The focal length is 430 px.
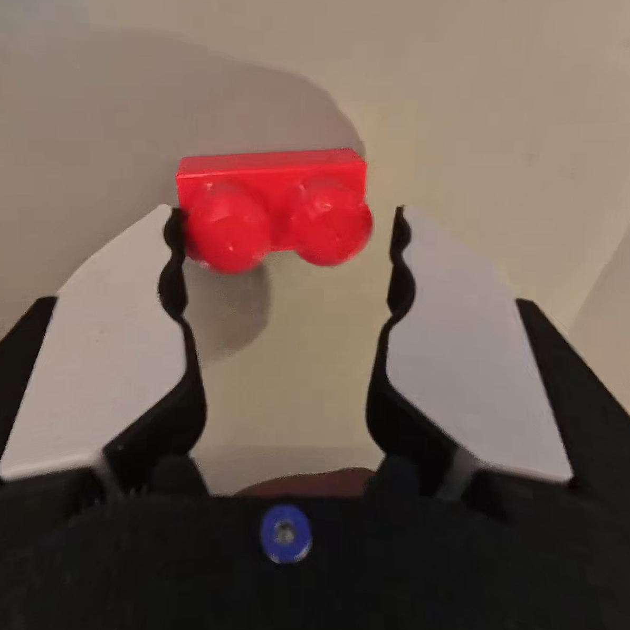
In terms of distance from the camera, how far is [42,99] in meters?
0.12

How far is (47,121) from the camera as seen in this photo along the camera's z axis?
0.13 m

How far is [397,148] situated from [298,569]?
141 mm

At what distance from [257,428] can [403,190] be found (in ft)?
0.47

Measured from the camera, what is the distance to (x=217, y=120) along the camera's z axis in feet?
0.45

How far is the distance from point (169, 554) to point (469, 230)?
16.7 centimetres

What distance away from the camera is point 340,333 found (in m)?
0.20

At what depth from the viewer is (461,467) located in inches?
2.69

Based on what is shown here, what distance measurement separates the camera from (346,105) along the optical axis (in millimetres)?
141

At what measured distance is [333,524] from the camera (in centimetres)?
5.5

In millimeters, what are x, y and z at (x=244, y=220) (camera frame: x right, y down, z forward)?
(-20, -27, 116)

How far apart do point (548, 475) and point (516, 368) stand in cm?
1.9

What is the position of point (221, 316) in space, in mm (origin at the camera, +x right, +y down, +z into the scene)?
(-41, 0, 187)

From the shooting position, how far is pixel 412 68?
0.14 m

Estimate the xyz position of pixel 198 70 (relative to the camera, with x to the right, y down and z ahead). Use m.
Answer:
(-0.038, -0.080, 0.125)

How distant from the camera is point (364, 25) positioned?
0.13 meters
